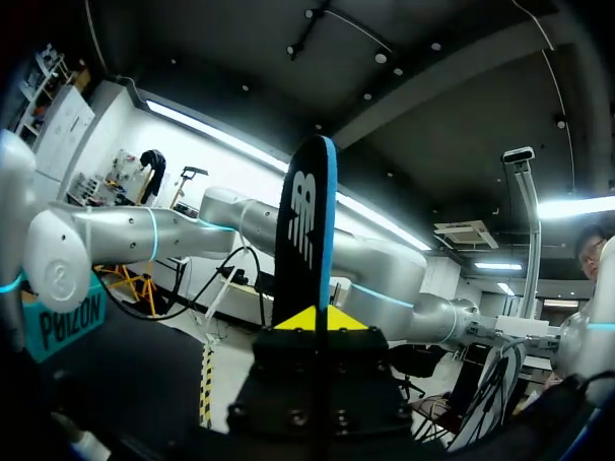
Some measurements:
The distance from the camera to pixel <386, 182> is 354.8 cm.
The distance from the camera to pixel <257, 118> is 281.8 cm.
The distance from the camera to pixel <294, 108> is 269.0 cm.
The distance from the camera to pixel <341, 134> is 242.7 cm.
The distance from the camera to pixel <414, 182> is 328.2 cm.
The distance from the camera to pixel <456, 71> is 94.8 cm.
